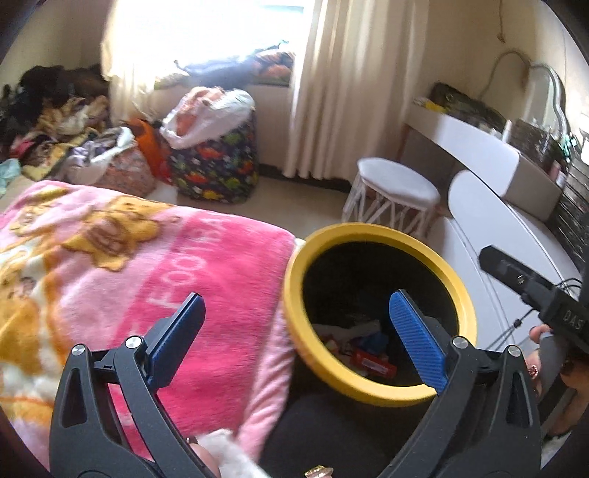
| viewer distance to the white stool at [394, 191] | 70.2 cm |
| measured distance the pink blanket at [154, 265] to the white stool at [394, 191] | 70.8 cm |
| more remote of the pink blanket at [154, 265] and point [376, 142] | point [376, 142] |
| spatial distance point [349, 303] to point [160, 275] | 33.4 cm |
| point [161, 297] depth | 22.5 cm |
